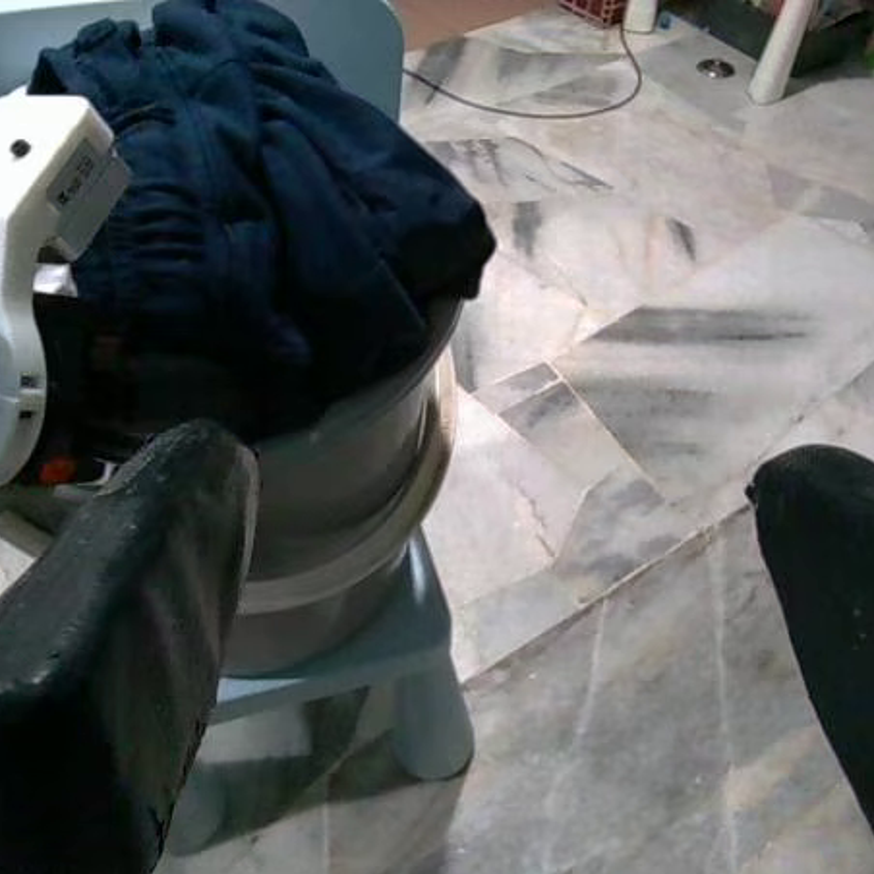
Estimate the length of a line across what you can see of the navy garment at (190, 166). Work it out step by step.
Actual size: about 21.0 cm
Endpoints: (65, 46), (400, 368)
Size in the image = sqrt((400 - 65)^2 + (368 - 46)^2) = 465 px
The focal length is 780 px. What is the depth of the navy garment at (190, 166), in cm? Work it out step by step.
Depth = focal length * actual size / size in the image = 780 * 21.0 / 465 = 35.2 cm
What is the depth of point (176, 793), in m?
0.077
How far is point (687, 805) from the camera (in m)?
0.831
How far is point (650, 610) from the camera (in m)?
0.973
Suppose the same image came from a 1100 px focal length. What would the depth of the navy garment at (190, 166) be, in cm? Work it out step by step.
Depth = focal length * actual size / size in the image = 1100 * 21.0 / 465 = 49.7 cm
